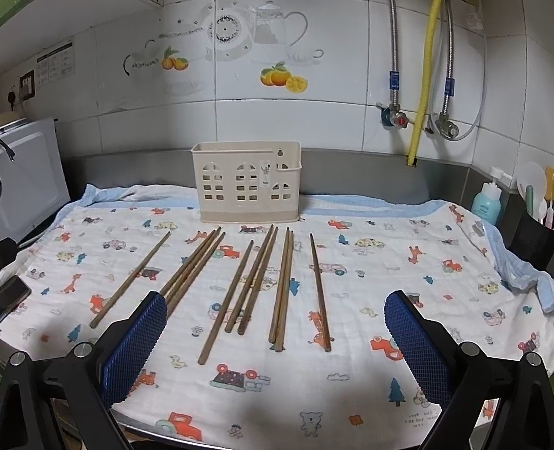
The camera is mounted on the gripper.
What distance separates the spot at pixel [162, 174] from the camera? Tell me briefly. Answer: Close to 23.1 inches.
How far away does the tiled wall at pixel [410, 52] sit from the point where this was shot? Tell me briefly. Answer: Maybe 17.6 inches.
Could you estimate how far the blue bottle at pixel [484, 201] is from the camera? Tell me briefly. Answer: 17.1 inches.
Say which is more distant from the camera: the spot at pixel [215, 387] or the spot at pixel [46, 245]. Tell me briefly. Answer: My answer is the spot at pixel [46, 245].
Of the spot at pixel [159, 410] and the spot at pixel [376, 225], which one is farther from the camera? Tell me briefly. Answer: The spot at pixel [376, 225], by depth.
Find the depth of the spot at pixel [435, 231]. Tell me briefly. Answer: The camera is 19.1 inches from the spot at pixel [435, 231].
